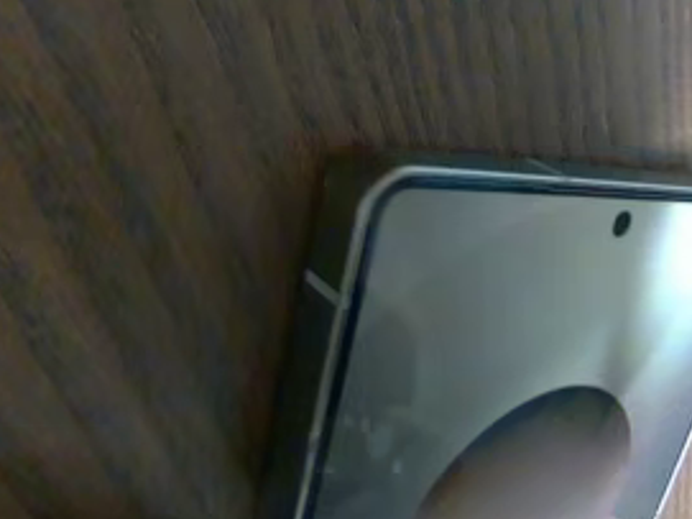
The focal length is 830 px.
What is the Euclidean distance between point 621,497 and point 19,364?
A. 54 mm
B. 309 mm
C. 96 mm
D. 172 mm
C
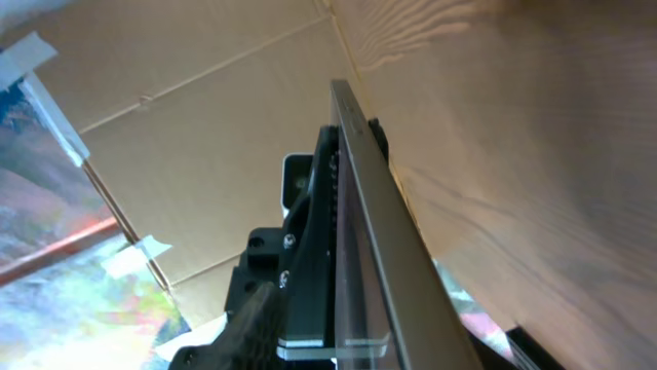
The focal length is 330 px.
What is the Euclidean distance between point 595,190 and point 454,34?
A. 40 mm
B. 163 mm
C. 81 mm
B
